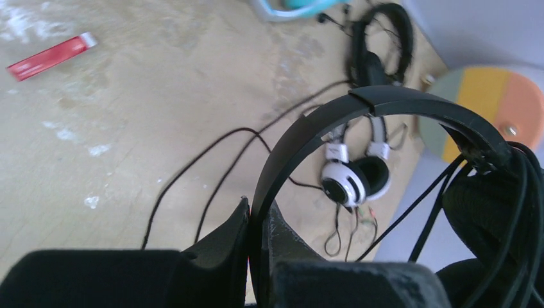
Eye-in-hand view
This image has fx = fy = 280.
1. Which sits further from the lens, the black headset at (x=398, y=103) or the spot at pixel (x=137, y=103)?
the spot at pixel (x=137, y=103)
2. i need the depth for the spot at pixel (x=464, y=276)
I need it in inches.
6.1 in
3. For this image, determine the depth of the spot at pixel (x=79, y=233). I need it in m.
0.355 m
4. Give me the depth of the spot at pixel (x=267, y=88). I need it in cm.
45.2 cm
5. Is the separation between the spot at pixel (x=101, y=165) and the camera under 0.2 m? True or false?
false
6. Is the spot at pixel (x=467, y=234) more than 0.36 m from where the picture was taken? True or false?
false
